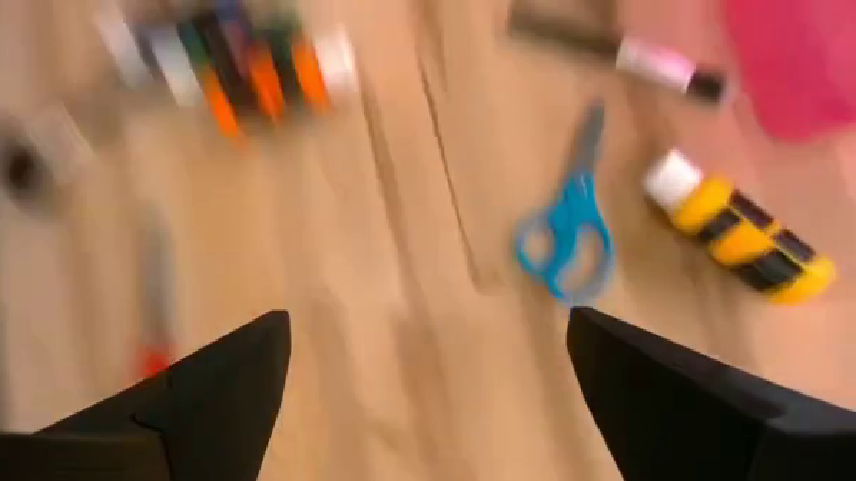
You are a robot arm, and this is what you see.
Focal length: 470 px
Which piece, left or right, would the yellow-and-black paint bottle at (735, 231) land in if the picture were sliced top to bottom at a point between the blue-handled scissors at (566, 236) and the yellow-and-black paint bottle at (735, 231)?
A: right
B: left
A
If a divider is placed between the blue-handled scissors at (566, 236) and the yellow-and-black paint bottle at (735, 231), on which side of it in the image does the yellow-and-black paint bottle at (735, 231) end up, right or left?
A: right
B: left
A
